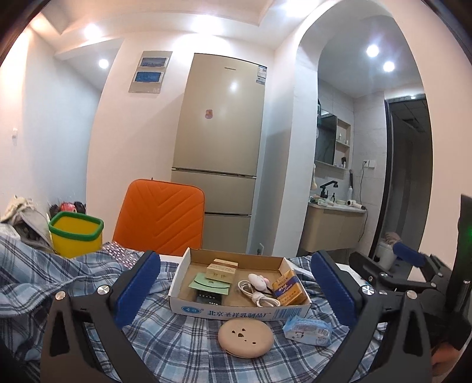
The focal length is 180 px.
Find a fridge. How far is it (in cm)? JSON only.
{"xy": [218, 147], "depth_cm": 105.4}
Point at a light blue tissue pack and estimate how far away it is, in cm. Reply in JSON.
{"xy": [306, 326], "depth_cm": 21.2}
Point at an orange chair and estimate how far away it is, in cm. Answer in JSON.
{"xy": [160, 218], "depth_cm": 63.0}
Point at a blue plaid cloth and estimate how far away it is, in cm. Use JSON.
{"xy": [165, 345], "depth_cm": 17.5}
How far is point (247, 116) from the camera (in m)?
1.07
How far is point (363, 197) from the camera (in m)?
1.75
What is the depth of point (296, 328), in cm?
21.6
